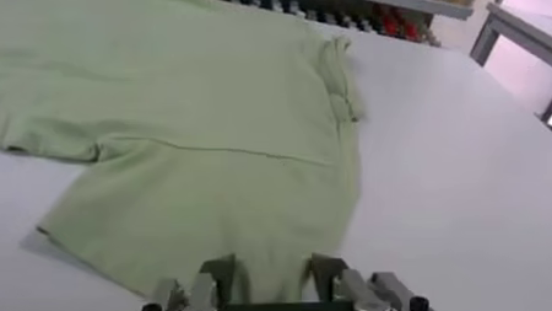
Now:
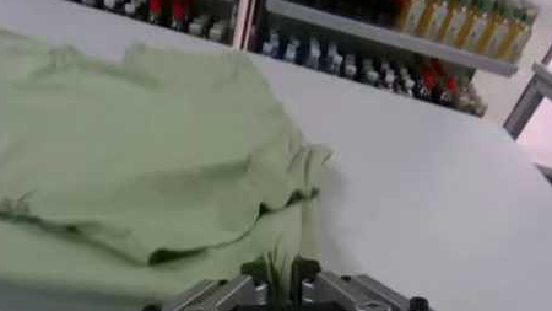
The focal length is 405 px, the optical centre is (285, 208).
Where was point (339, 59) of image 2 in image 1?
[302, 14]
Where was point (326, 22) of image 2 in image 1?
out of view
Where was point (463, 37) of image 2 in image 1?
out of view
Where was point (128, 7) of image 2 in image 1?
out of view
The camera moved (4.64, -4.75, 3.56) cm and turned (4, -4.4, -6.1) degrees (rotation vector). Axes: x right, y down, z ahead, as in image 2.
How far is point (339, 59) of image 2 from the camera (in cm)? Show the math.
Match in image 1: (302, 14)
Lens distortion: small
Corrected for the turn = (302, 14) rotated by (-4, 4.4, 6.1) degrees = (351, 51)
Parallax in x = 351 − 339 = 12 px
Pixels from centre = 351 − 285 = 66 px
Depth = (focal length × move right − pixels from centre × move ahead) ÷ parallax = (405 × 4.64 − 66 × 3.56) ÷ 12 = (1879.2 − 234.96) ÷ 12 = 1644.24 ÷ 12 = 137.0 cm
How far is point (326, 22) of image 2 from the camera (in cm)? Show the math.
Match in image 1: out of view, so can't triangulate
Depth by eye ≈ 131.0 cm
